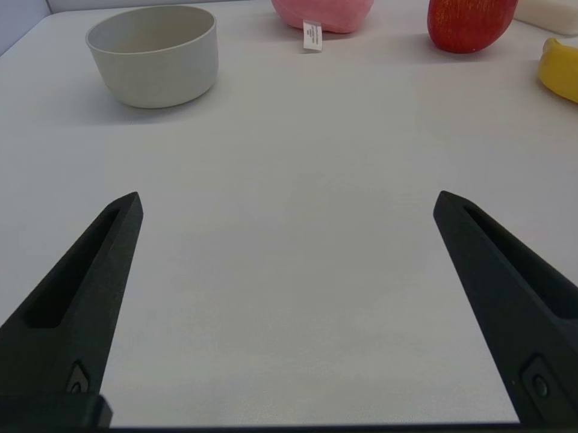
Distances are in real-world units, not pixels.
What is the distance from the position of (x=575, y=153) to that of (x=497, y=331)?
0.255 meters

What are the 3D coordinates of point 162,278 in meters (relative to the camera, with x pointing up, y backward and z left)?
(-0.034, -0.211, 0.071)

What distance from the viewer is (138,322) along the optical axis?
19.2 centimetres

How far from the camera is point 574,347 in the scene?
2.85 inches

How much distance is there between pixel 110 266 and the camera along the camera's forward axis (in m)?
0.091

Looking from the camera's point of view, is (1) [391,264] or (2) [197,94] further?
(2) [197,94]

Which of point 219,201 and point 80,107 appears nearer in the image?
point 219,201

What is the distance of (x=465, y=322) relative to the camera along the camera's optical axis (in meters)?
0.193

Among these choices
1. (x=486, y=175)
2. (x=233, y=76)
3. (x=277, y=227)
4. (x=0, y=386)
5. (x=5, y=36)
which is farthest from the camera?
(x=5, y=36)

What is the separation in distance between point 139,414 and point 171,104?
24.5 centimetres

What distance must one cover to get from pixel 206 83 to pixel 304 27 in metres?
0.147

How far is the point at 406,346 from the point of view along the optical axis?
0.185m

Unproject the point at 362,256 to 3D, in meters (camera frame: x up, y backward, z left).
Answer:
(-0.022, -0.221, -0.040)

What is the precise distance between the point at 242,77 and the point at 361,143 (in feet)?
0.495

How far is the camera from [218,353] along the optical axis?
0.182m

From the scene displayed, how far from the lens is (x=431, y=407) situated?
0.167m

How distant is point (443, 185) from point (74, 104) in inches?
12.71

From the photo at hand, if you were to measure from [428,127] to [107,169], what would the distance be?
0.813 ft

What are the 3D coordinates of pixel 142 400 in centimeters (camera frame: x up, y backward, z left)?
(-8.2, -16.7, 6.5)

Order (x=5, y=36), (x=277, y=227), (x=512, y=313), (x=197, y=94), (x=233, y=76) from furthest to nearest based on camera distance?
(x=5, y=36), (x=233, y=76), (x=197, y=94), (x=277, y=227), (x=512, y=313)

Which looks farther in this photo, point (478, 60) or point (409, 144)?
point (478, 60)

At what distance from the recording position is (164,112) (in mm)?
331

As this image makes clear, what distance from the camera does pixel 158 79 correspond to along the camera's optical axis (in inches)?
11.83
